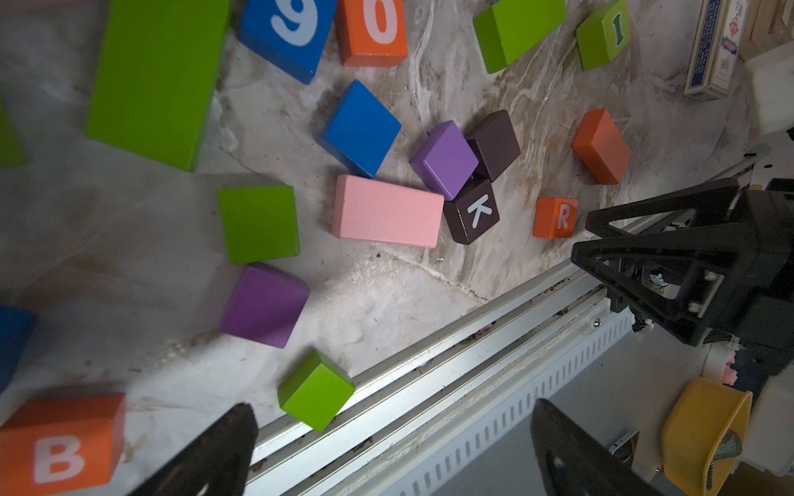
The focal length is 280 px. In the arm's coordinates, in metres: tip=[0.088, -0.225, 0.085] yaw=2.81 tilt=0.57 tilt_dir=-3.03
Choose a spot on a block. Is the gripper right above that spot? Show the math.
Block: at (163, 44)
Spot straight below the gripper: (326, 321)
Gap right in the image ≈ -0.054 m
Gap up in the image ≈ 0.115 m
Image right, in the arm's axes = (cos(yaw), sin(yaw)) = (cos(2.81), sin(2.81)) = (-0.946, 0.326)
Image up, in the arm's axes = (-sin(yaw), cos(yaw)) = (-0.326, -0.946)
Move = gap right × image right + gap up × image up = -0.054 × (-0.946, 0.326) + 0.115 × (-0.326, -0.946) = (0.014, -0.126) m
Target = tip + move = (0.088, -0.225) + (0.014, -0.126) = (0.102, -0.351) m
Length of the move = √(0.014² + (-0.126)²) = 0.127 m
Lined up (within 0.02 m)? 0.127 ≥ 0.02, so no
